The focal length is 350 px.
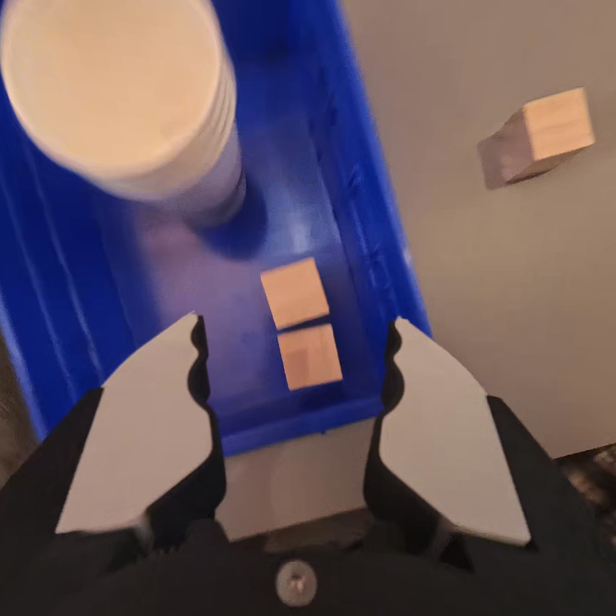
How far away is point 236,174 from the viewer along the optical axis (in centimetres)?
22.8

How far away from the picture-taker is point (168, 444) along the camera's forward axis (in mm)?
70

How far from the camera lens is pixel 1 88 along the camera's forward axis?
9.13 inches

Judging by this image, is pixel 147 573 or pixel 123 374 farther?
pixel 123 374

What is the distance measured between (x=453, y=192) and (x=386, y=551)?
28.5cm

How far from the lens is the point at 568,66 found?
0.949 ft

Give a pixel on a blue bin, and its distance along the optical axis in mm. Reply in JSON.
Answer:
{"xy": [66, 288], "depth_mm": 226}

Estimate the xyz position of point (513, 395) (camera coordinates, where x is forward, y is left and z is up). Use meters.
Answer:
(0.280, -0.167, -0.073)

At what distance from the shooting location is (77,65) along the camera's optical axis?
6.04 inches

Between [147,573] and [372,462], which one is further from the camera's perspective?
[372,462]

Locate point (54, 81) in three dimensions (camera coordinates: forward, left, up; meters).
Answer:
(0.152, 0.105, 0.092)

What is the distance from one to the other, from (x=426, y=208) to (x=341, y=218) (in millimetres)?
73

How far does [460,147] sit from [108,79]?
24.3 centimetres

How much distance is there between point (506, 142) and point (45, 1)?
11.06 inches

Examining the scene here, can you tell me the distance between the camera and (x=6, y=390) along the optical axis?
1021 mm

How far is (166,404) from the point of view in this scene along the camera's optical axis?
0.265 feet

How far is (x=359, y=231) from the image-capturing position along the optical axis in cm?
23.3

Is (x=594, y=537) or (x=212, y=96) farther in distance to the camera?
(x=212, y=96)
